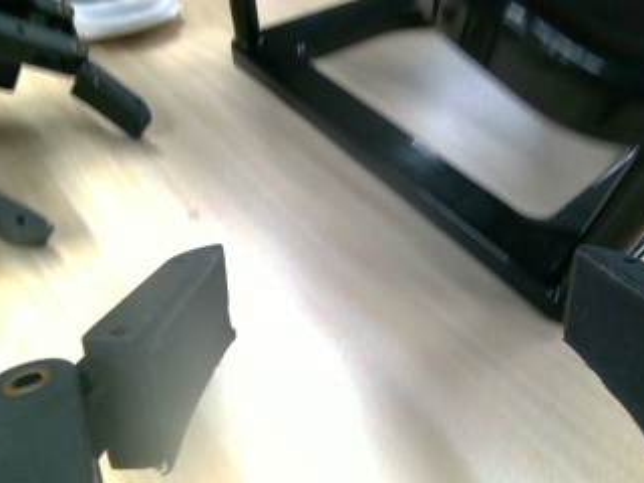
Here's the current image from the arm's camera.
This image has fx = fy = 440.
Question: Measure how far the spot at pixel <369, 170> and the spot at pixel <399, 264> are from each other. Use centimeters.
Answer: 6.0 cm

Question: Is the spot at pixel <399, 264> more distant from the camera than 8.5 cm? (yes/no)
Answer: yes

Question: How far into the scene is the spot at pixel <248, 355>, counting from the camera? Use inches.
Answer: 6.6 in

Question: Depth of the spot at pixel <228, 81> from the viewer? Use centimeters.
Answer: 28.5 cm

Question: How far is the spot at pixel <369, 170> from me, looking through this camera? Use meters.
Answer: 0.226 m

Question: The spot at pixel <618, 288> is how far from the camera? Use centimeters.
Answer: 7.3 cm

